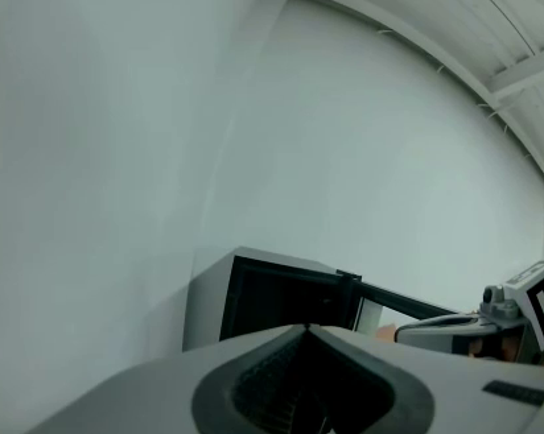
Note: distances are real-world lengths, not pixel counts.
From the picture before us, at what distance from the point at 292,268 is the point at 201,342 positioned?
0.667m

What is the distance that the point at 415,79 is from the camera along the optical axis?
106.7cm

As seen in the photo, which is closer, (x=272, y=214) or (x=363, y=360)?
(x=363, y=360)

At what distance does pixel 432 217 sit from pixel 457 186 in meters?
0.381

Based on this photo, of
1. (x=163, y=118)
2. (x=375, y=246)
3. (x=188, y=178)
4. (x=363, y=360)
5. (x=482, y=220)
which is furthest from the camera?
(x=482, y=220)

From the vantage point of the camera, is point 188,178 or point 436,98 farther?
point 436,98

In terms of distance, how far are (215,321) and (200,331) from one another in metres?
0.097

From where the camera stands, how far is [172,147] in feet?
2.645

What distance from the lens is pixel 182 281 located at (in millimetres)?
789

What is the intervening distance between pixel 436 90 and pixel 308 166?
131.5 cm

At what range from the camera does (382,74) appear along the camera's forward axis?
1028mm

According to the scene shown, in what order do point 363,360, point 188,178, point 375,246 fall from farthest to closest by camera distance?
point 375,246 → point 188,178 → point 363,360

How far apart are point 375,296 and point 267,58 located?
1218mm

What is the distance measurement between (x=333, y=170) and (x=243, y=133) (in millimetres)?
464

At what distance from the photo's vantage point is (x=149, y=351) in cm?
75.1

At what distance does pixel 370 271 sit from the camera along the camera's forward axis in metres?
0.944

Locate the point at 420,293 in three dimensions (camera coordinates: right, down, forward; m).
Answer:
(0.911, 0.475, 0.975)

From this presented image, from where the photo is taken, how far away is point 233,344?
84 millimetres

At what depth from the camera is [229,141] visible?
892 mm

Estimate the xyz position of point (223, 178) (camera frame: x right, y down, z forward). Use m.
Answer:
(-0.214, -0.170, 0.882)

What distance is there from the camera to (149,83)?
0.570 metres

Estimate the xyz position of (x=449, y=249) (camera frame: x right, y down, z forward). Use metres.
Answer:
(1.185, 0.211, 1.016)

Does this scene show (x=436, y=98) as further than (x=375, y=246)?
Yes
